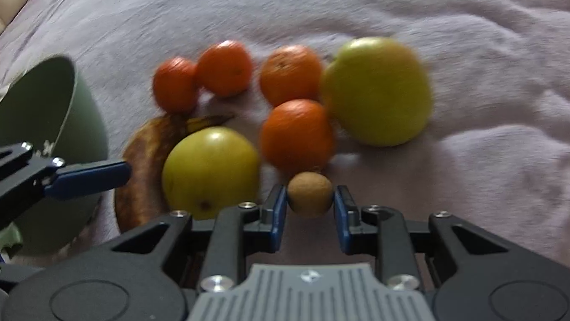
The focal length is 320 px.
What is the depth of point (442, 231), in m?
0.08
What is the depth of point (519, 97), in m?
0.19
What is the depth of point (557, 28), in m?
0.21
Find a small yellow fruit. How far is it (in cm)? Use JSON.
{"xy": [309, 191], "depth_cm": 13.5}
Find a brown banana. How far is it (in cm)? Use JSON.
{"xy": [138, 202], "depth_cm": 17.2}
